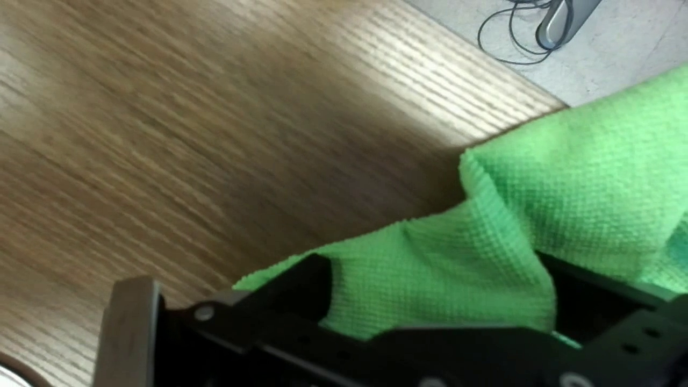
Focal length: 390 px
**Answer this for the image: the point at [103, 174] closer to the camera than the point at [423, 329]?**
nope

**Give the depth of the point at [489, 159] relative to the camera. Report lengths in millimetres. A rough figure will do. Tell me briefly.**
The camera is 130 mm from the point at [489, 159].

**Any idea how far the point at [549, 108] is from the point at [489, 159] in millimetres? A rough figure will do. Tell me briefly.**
Around 34 mm.

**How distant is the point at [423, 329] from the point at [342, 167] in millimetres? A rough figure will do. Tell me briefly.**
It comes to 70 mm.

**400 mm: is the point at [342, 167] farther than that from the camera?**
nope

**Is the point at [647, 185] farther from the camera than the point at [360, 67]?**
nope

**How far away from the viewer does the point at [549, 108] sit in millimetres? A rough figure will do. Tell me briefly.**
Approximately 141 mm.

